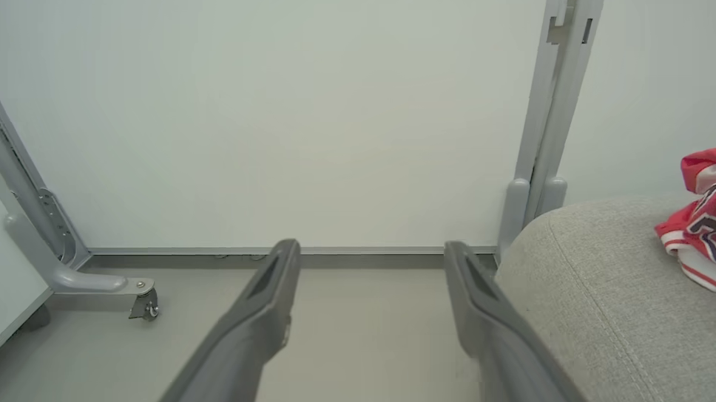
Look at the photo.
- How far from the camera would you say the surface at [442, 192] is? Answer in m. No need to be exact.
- About 0.70 metres.
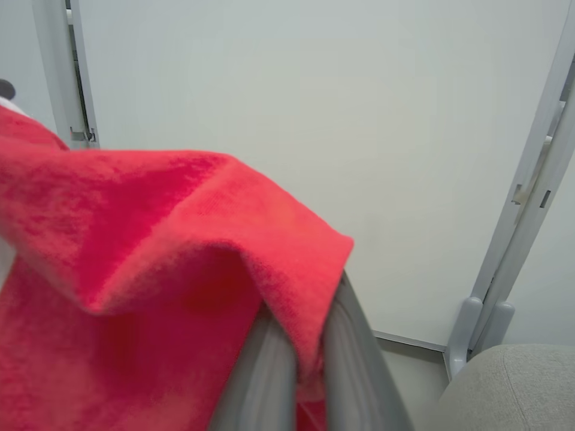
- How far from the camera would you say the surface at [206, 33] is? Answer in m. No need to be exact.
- About 0.58 metres.
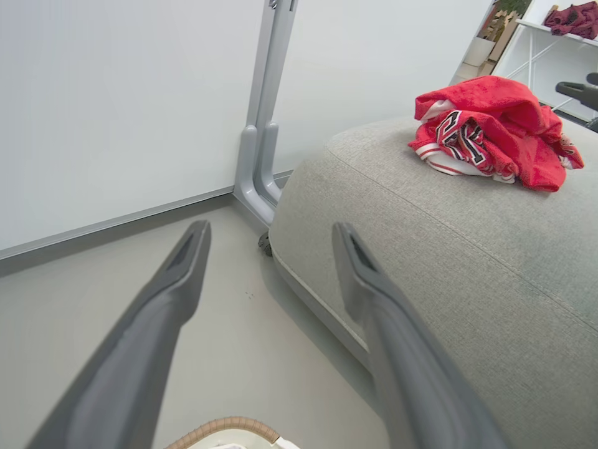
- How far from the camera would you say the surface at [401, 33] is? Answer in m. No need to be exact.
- About 0.85 metres.
